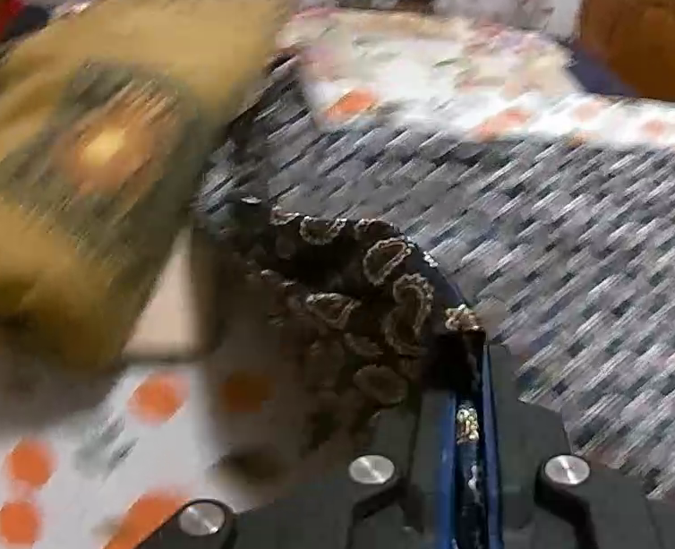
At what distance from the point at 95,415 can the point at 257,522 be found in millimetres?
148

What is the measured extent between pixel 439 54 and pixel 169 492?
1.246 metres

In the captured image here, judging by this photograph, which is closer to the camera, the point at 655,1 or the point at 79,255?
the point at 79,255

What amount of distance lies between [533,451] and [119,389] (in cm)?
17.3

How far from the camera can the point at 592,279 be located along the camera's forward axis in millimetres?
255

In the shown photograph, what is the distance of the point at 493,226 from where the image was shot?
0.281 metres

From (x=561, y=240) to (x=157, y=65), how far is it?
0.224 metres

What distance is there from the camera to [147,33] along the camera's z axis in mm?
255

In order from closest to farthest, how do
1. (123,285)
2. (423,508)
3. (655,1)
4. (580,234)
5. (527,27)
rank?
(423,508) < (123,285) < (580,234) < (655,1) < (527,27)

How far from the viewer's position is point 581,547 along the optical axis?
0.203 feet

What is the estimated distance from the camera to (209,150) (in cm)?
25.6

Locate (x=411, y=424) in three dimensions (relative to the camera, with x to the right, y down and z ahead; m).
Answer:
(0.012, 0.027, 0.095)

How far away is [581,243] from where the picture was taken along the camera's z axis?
274mm

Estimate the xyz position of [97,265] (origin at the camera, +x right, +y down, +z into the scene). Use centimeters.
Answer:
(-8.7, -0.1, 18.4)

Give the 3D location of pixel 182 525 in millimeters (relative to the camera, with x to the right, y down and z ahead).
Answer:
(-24, 35, 70)

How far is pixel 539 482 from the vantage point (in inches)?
2.85

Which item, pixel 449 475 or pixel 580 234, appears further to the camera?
pixel 580 234

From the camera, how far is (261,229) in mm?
173

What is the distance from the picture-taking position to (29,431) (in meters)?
0.185

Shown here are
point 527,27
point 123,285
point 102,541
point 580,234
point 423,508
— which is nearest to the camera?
point 423,508

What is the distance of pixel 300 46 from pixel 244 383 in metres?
1.128

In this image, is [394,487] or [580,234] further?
[580,234]

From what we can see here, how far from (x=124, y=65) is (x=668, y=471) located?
0.941 ft
